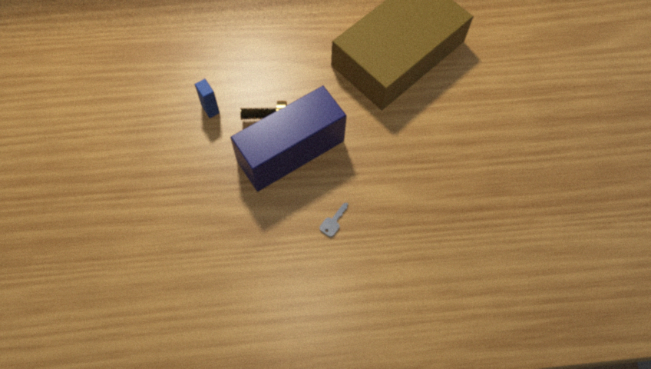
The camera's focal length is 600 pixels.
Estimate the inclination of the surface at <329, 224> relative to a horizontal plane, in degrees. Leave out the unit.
0
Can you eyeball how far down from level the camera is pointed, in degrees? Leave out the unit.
66
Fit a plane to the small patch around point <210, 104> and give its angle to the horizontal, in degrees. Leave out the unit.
89
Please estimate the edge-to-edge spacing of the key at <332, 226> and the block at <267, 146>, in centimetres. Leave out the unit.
6.8
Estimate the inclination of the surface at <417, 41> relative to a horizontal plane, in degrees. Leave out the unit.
0
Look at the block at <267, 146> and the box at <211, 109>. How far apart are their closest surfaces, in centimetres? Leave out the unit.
7.0
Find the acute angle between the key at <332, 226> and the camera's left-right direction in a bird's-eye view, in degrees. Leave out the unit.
54
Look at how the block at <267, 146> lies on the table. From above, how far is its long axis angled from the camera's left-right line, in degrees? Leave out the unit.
34
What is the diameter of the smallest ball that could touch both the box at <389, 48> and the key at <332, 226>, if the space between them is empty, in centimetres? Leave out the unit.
13.5
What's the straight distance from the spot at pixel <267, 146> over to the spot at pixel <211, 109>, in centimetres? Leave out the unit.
11.7
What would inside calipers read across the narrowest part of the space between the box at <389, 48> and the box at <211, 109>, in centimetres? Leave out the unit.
15.9
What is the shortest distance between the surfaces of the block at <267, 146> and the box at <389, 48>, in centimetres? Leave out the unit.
5.7
